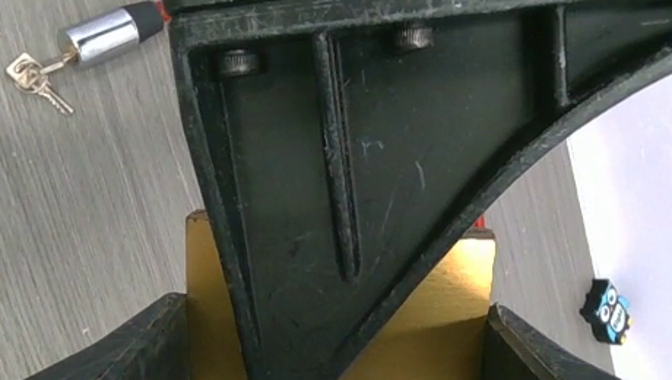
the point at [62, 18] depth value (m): 0.386
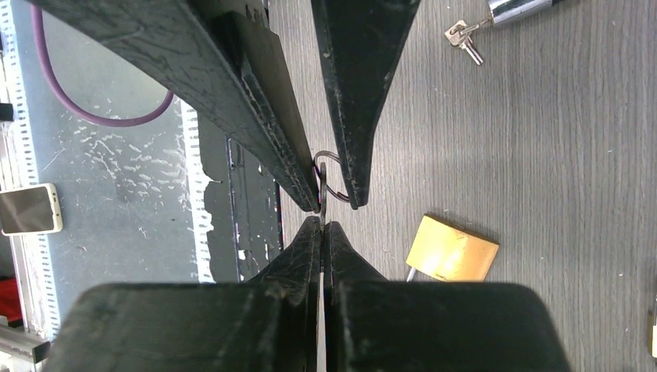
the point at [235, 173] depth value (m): 0.391
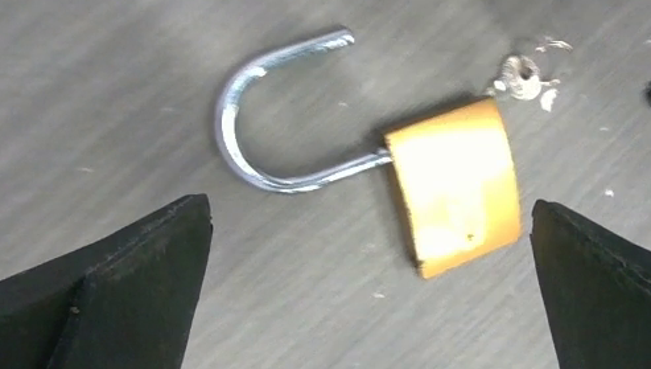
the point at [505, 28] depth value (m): 0.236
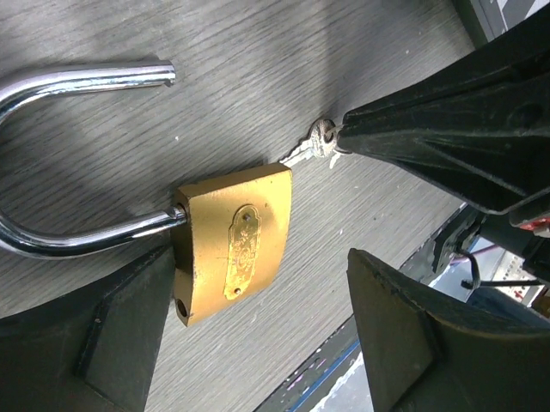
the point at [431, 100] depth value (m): 0.145
